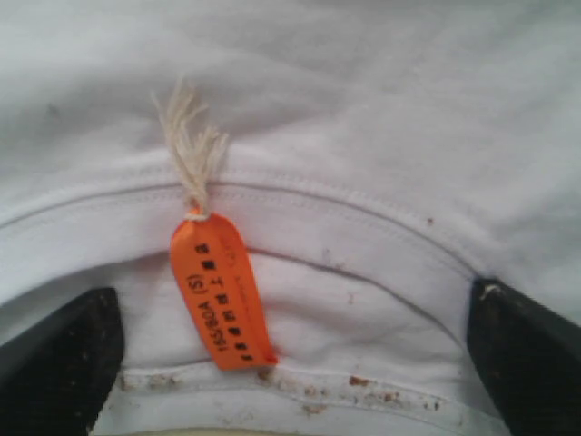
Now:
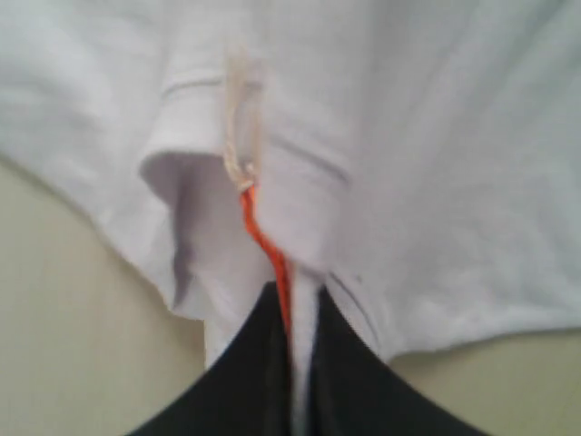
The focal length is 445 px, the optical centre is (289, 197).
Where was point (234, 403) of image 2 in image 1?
on the gripper
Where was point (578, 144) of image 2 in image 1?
[555, 194]
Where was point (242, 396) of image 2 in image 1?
on the gripper
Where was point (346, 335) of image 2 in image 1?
on the gripper
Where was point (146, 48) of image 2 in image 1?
out of view
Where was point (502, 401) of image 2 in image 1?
out of view
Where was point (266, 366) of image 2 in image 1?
on the gripper
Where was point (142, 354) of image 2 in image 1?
out of view
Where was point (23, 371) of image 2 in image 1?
out of view
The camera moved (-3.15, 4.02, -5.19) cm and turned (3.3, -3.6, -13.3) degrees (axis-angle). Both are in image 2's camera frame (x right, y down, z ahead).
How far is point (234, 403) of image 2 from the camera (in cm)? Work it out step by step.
In image 1: it moves with the camera, so can't triangulate
Depth: about 6.6 cm
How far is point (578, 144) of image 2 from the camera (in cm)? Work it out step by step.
In image 1: (555, 194)
Lens distortion: small
With the camera's turn undone = (555, 194) rotated by (-3.3, 3.6, 13.3) degrees = (586, 287)
Disparity in y = 287 - 144 = 143 px
Pixels from centre = 287 - 197 = 90 px
Depth = (focal length * move down - pixels from centre * move ahead) / disparity = (445 * 4.02 - 90 * (-5.19)) / 143 = (1788.9 - (-467.1)) / 143 = 2256 / 143 = 15.8 cm
